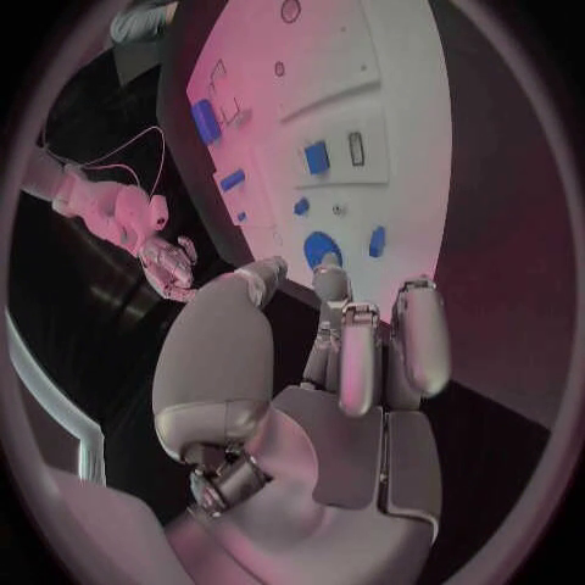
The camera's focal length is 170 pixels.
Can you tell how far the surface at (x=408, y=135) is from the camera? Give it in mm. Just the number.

87

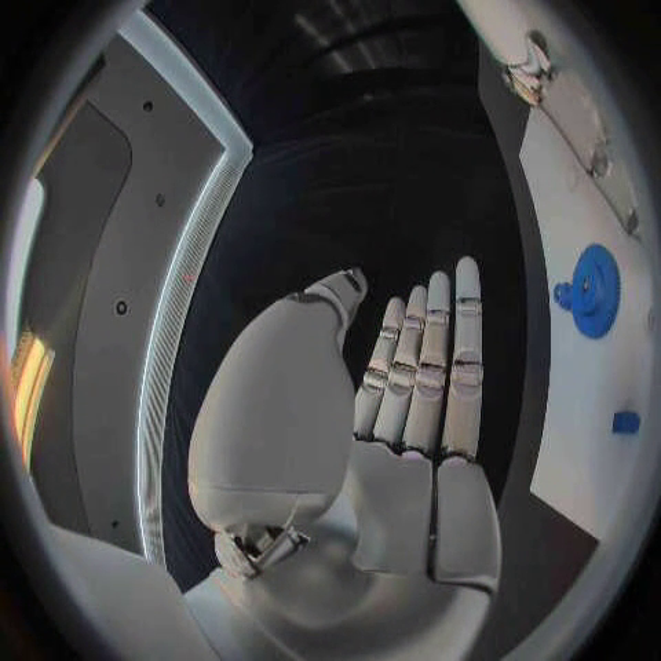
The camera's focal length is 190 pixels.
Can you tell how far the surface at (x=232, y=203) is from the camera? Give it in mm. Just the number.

1097

